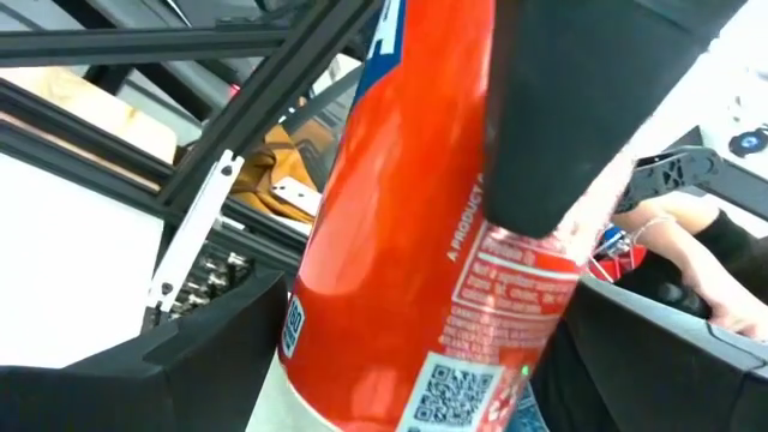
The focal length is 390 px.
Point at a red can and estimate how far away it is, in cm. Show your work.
Location: (433, 293)
Edge pixels: (326, 192), (579, 273)
Size in the image = sqrt((579 - 326)^2 + (273 - 192)^2) = 266 px
Physical size: about 5.4 cm
Depth = focal length * physical size / size in the image = 390 * 5.4 / 266 = 7.9 cm
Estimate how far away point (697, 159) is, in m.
0.379
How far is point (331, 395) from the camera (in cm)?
7.9
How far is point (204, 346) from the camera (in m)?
0.068
